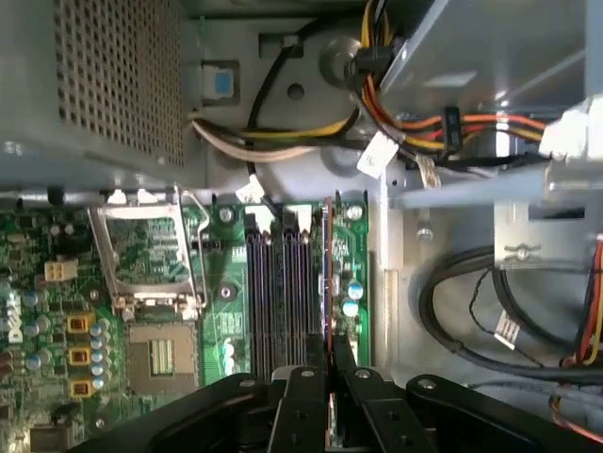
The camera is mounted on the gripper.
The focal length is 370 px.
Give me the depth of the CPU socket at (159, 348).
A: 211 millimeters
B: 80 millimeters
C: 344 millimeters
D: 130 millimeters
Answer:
A
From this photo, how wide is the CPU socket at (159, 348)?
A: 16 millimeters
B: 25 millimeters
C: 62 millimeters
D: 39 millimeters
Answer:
D
